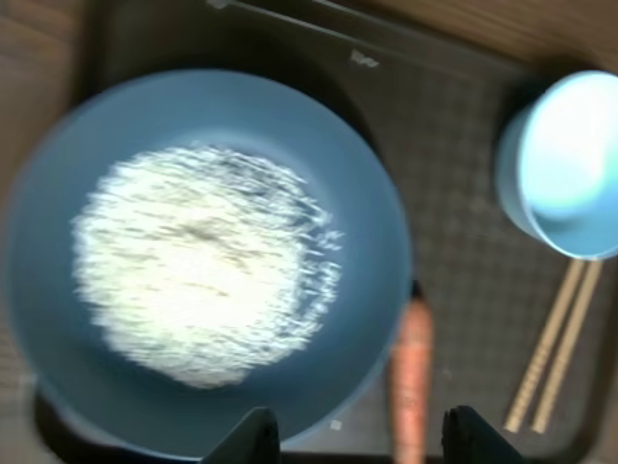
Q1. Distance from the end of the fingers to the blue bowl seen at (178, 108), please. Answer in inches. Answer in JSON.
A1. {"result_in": 8.7}

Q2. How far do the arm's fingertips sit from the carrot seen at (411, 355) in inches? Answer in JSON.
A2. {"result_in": 8.6}

